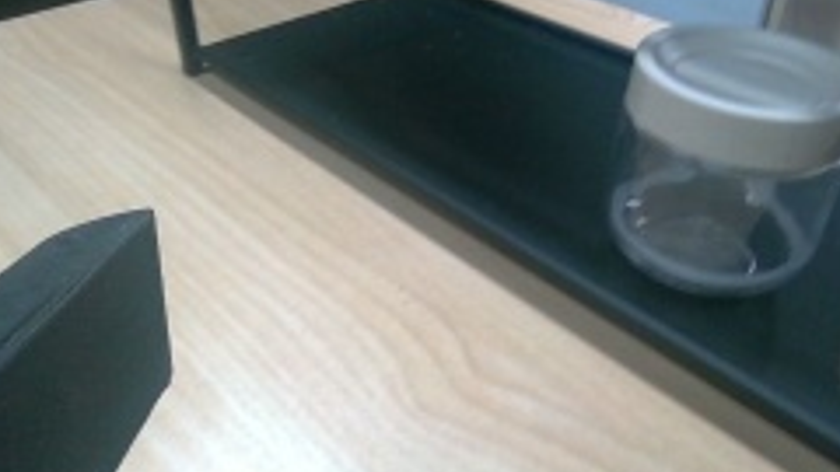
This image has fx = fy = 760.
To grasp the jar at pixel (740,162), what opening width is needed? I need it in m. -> 0.07 m
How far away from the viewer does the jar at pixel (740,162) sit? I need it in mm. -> 243 mm
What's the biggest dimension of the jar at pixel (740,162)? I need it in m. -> 0.10 m
